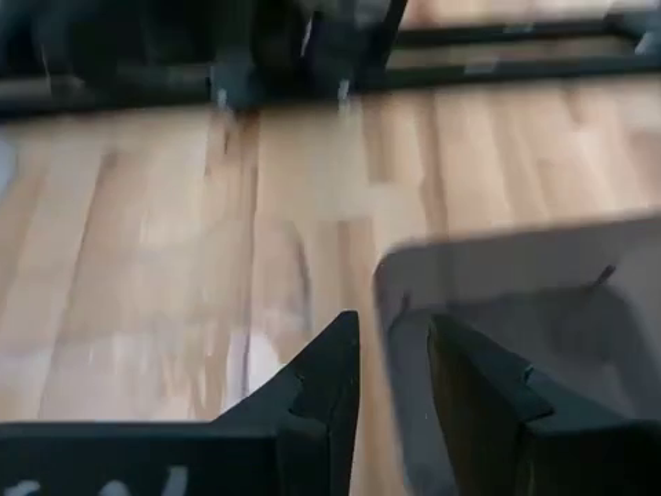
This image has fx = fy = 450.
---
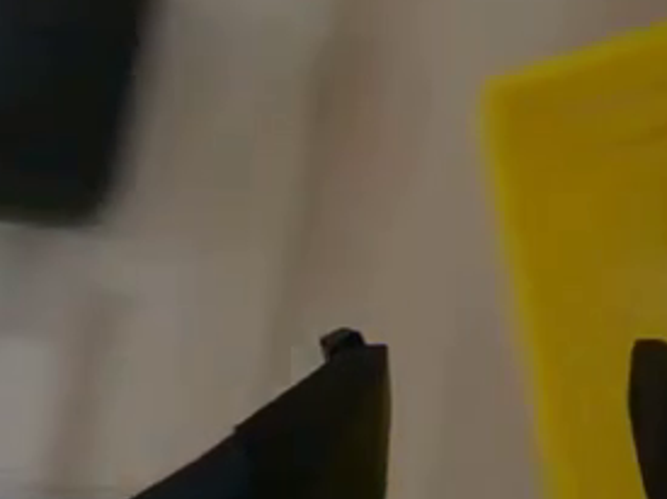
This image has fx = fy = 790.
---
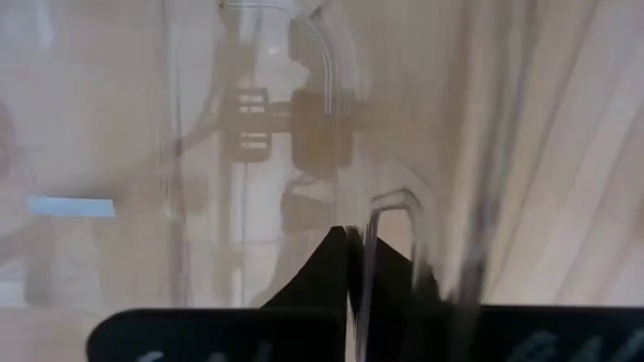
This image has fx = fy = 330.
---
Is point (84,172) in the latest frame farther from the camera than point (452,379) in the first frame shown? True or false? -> true
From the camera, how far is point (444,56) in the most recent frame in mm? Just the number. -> 131
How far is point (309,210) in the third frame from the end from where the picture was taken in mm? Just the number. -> 358
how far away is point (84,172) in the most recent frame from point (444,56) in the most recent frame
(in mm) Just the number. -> 162
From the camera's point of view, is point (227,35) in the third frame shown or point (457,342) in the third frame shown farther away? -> point (227,35) in the third frame shown
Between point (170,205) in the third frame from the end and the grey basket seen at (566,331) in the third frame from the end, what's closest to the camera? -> grey basket seen at (566,331) in the third frame from the end
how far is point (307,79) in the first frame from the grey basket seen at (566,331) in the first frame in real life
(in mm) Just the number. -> 297
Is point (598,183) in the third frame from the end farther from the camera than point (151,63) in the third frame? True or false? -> true
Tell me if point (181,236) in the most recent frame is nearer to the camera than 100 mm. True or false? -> false
